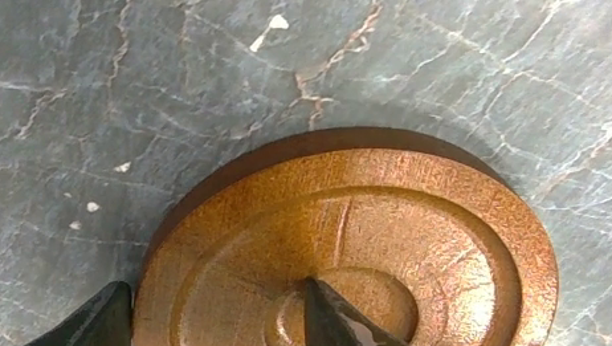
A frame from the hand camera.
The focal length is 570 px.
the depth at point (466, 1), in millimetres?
I'd say 124 mm.
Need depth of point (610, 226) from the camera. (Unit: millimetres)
The depth is 158 mm.
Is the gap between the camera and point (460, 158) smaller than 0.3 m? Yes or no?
yes
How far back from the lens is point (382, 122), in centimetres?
13.4 cm or so.
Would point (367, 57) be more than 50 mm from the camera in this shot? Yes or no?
yes
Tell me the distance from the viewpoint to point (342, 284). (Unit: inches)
Its depth is about 5.8 in.
